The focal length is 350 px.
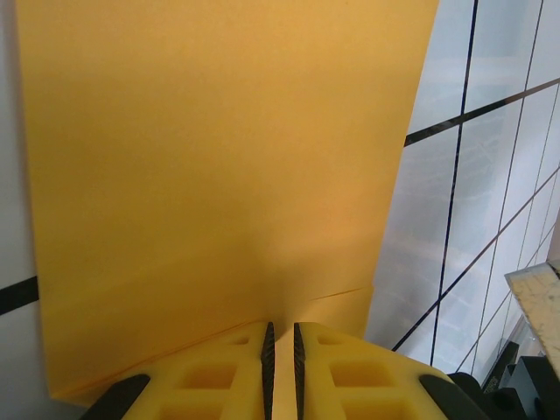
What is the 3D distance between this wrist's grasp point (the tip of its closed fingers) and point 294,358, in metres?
0.015

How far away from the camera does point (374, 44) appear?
9.8cm

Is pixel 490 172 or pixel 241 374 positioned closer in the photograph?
pixel 241 374

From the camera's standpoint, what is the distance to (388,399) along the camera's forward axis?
0.056 meters

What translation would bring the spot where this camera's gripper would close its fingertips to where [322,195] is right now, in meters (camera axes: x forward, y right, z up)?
(0.006, 0.011, 0.039)

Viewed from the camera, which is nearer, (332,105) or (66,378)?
(66,378)

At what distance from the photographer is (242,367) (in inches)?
2.60

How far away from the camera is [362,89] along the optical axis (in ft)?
0.327

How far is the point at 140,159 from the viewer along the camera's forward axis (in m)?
0.060

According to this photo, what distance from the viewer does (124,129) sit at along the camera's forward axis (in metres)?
0.057

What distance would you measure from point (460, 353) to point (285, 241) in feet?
0.786

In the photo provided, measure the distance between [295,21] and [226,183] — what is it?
0.039 m

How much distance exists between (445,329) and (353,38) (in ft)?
0.641

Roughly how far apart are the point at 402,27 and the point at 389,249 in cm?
7.8

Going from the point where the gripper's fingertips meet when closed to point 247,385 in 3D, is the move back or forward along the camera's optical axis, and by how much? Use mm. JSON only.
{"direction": "back", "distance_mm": 34}

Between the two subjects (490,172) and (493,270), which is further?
(493,270)

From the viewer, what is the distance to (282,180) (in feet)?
0.284

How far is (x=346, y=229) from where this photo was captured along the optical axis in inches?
4.42

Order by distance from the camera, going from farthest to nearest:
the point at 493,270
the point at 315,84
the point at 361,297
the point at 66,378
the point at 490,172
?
the point at 493,270, the point at 490,172, the point at 361,297, the point at 315,84, the point at 66,378

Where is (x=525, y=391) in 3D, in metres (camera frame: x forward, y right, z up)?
(0.117, 0.084, -0.061)

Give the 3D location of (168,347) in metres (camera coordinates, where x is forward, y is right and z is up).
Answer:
(0.075, -0.024, -0.029)

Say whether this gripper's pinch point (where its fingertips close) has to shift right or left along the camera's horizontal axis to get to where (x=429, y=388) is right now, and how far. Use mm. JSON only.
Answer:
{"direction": "right", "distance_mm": 24}

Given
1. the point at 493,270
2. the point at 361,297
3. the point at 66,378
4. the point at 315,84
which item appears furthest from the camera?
the point at 493,270

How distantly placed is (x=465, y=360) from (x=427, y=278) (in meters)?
0.158

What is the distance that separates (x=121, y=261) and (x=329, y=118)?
0.062m

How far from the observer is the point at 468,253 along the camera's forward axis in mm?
212

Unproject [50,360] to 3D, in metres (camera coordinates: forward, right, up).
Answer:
(0.057, -0.038, -0.025)
